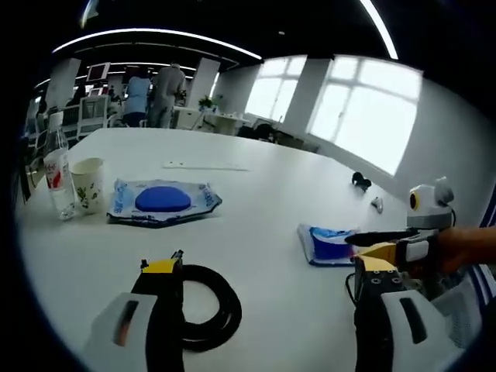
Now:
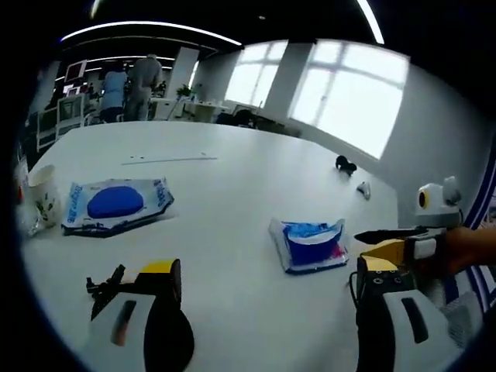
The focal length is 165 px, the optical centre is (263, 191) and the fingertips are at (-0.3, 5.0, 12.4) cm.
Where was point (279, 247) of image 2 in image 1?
[305, 246]
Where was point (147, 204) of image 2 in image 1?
[196, 203]
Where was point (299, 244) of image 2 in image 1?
[322, 241]
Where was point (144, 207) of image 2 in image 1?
[193, 206]
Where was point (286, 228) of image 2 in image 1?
[311, 228]
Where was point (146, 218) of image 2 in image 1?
[195, 214]
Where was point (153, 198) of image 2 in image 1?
[201, 199]
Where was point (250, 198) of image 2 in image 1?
[280, 206]
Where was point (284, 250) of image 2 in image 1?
[310, 248]
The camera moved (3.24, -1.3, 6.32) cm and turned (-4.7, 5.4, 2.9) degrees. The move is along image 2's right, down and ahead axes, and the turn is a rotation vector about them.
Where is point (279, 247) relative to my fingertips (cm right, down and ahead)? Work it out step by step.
Match in image 1: (305, 246)
Lens distortion: too large to triangulate
Estimated depth ≈ 24.3 cm
Right of the camera ≈ 2.4 cm
Down from the camera ≈ 8.6 cm
From the fingertips = (right, down, depth) - fingertips = (2.4, 8.6, 24.3) - (-0.3, 5.0, 12.4) = (2.7, 3.6, 11.9) cm
Would the fingertips close on that exact spot? no
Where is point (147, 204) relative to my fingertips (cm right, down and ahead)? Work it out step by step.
Match in image 1: (196, 203)
Lens distortion: too large to triangulate
Estimated depth ≈ 22.0 cm
Right of the camera ≈ -19.0 cm
Down from the camera ≈ 2.1 cm
From the fingertips = (right, down, depth) - fingertips = (-19.0, 2.1, 22.0) - (-0.3, 5.0, 12.4) = (-18.7, -2.9, 9.6) cm
Would the fingertips close on that exact spot? no
